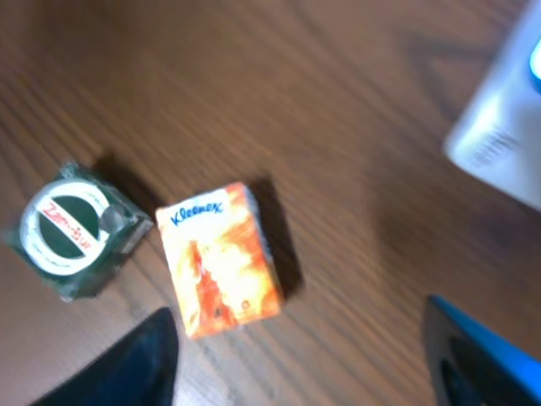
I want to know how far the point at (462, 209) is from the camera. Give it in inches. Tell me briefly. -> The depth of the point at (462, 209) is 8.1 inches.
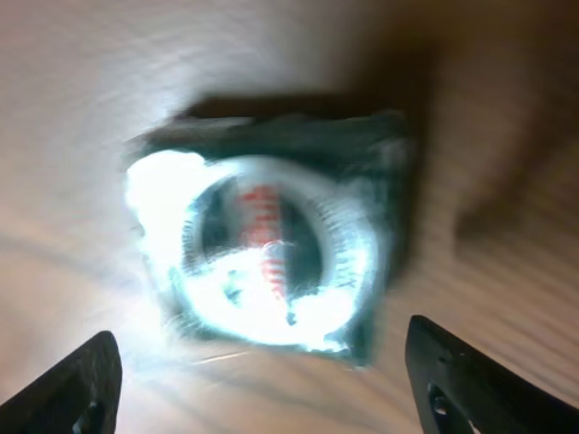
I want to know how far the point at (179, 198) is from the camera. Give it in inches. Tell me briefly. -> The depth of the point at (179, 198) is 3.7 inches.
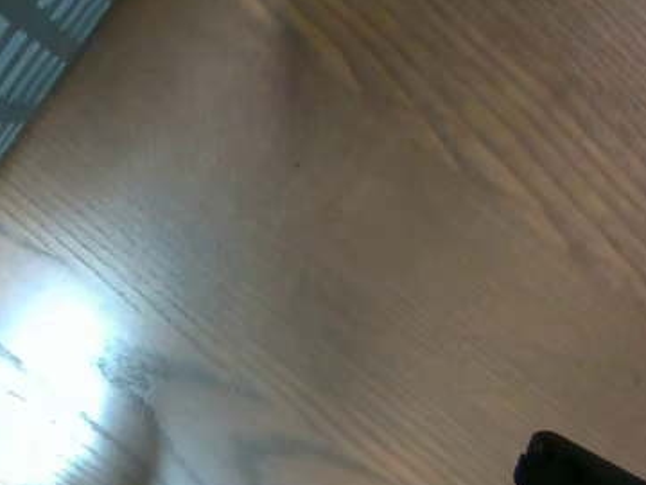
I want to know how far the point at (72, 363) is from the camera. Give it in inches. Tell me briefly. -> The depth of the point at (72, 363) is 13.2 inches.
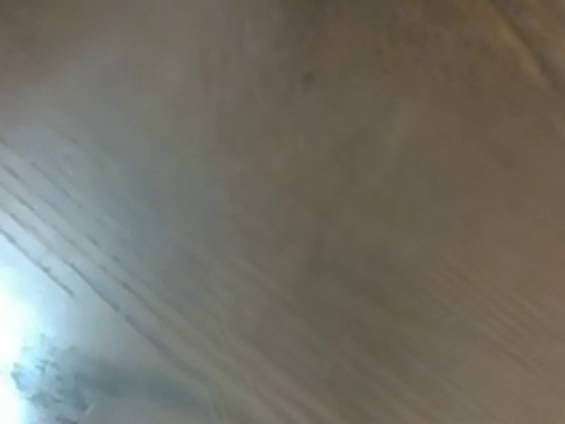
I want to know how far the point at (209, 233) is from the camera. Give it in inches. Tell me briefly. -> The depth of the point at (209, 233) is 13.8 inches.
